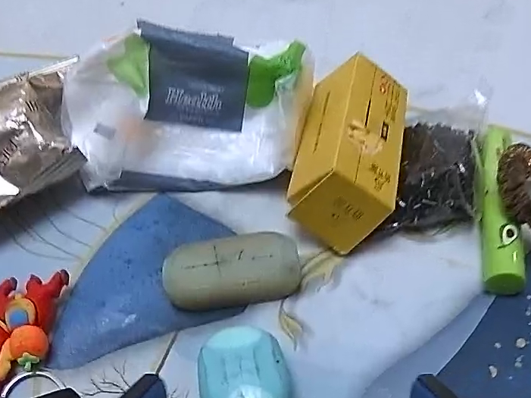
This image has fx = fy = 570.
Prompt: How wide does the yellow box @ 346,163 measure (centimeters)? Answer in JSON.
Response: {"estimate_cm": 4.1}

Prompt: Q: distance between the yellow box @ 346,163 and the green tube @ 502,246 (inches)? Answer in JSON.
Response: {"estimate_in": 2.7}

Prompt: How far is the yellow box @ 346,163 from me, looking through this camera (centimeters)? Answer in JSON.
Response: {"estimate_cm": 20.4}

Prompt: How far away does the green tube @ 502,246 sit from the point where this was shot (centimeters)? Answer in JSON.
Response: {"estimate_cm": 21.0}

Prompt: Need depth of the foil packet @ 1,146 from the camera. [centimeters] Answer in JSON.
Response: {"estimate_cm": 22.9}

